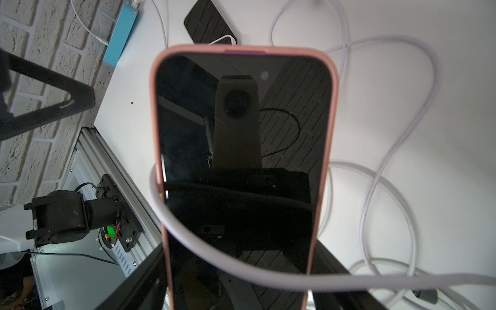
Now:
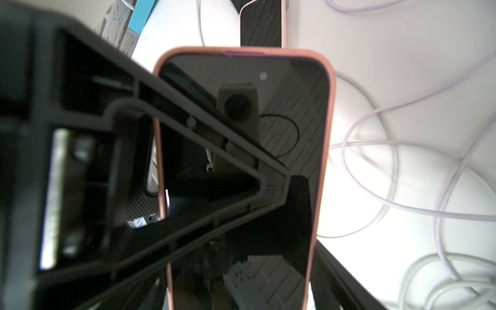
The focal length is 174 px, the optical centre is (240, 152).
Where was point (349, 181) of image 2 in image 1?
hidden
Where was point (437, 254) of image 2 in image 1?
[363, 260]
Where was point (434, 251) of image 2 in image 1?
[361, 258]
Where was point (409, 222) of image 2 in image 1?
[343, 234]
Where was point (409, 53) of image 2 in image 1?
hidden
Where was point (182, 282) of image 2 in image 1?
moved
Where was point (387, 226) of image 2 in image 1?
[327, 239]
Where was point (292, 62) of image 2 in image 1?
moved
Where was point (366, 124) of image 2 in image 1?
hidden
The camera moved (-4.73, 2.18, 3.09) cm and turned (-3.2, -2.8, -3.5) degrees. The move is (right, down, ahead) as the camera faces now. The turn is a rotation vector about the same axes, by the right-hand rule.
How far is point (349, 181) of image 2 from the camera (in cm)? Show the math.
Same point in image 1: hidden, so can't triangulate
Depth ≈ 21.6 cm
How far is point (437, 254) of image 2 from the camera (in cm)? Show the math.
Same point in image 1: (363, 260)
Lens distortion: small, but non-square pixels can throw off triangulation
Depth ≈ 17.5 cm
